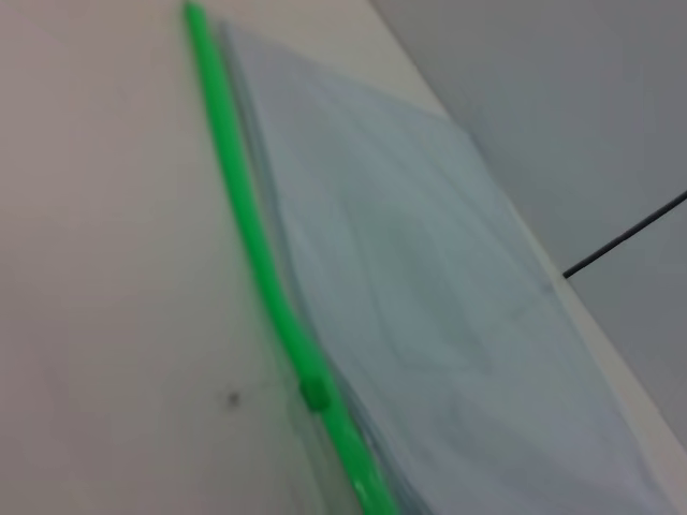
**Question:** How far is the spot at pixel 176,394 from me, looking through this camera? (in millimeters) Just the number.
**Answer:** 187

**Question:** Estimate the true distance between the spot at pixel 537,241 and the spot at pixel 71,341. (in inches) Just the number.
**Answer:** 14

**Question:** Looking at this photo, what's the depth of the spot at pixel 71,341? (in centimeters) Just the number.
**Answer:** 18

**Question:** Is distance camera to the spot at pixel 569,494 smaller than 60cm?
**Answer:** yes

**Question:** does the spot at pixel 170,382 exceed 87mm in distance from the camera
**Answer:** yes

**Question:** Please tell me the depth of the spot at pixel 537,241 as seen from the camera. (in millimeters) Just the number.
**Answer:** 451

